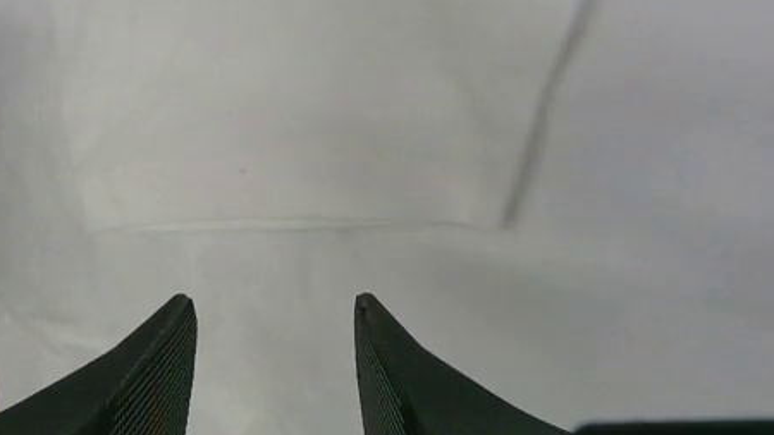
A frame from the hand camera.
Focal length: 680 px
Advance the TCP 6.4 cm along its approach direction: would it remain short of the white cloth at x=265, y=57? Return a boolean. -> true
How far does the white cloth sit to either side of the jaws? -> left 0.4 cm
